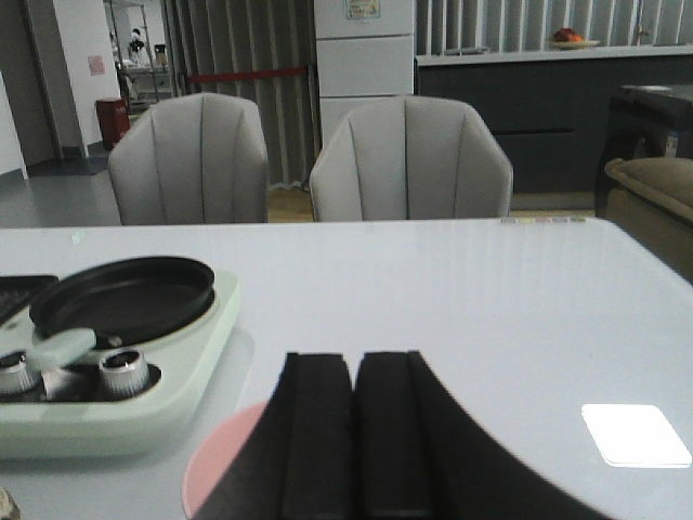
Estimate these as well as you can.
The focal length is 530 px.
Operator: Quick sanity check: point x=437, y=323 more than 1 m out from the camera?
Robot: No.
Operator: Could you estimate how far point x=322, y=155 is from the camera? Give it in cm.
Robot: About 129.0 cm.
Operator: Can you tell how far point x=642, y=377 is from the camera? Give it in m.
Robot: About 0.485 m.
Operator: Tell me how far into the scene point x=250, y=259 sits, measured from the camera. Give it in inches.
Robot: About 31.3 in.
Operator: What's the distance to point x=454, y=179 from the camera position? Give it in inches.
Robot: About 51.1 in.
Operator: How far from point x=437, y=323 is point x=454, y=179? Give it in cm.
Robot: About 76.6 cm.
